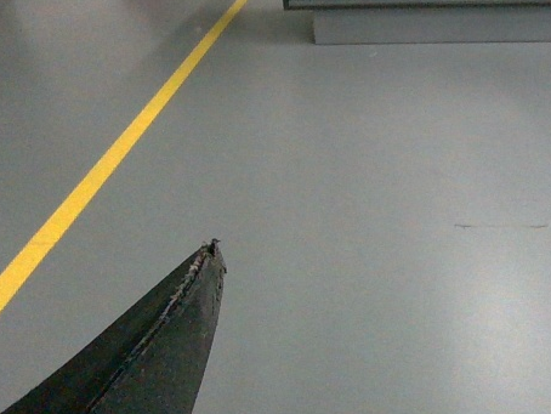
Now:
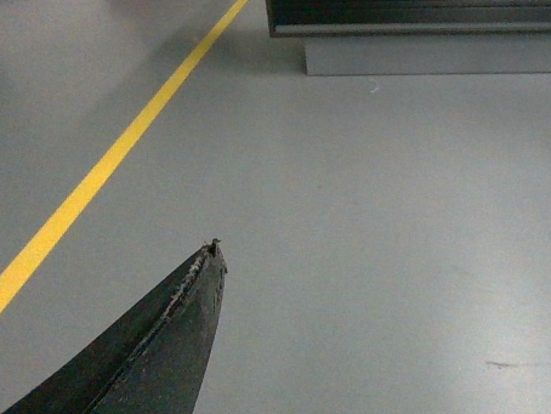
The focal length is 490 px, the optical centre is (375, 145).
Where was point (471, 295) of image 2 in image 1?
[453, 194]
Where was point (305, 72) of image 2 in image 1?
[313, 42]
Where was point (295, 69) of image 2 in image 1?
[305, 39]
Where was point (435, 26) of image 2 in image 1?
[426, 0]
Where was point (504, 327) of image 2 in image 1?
[478, 213]
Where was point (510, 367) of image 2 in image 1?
[481, 237]
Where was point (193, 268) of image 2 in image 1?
on the gripper
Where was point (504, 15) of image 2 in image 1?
out of view
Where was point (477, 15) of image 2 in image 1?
out of view
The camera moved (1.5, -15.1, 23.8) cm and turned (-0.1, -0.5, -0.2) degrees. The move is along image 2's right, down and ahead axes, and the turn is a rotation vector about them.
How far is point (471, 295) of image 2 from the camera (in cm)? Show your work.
Same point in image 1: (453, 194)
Lens distortion: small
Without the rotation = (453, 194) rotated by (0.1, 0.5, 0.2) degrees = (457, 193)
Shift in y = 193 − 295 = -102 px
Pixels from centre = 193 − 145 = 48 px
Depth = (focal length × move down − pixels from centre × move ahead) ÷ shift = (490 × (-15.1) − 48 × 23.8) ÷ (-102) = (-7399 − 1142.4) ÷ (-102) = -8541.4 ÷ (-102) = 83.7 cm
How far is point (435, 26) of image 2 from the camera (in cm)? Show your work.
Same point in image 1: (426, 0)
Lens distortion: small
Without the rotation = (426, 0) rotated by (0.1, 0.5, 0.2) degrees = (431, -1)
Shift in y = -1 − 26 = -27 px
Pixels from centre = -1 − 145 = -146 px
Depth = (focal length × move down − pixels from centre × move ahead) ÷ shift = (490 × (-15.1) − (-146) × 23.8) ÷ (-27) = (-7399 − (-3474.8)) ÷ (-27) = -3924.2 ÷ (-27) = 145.3 cm
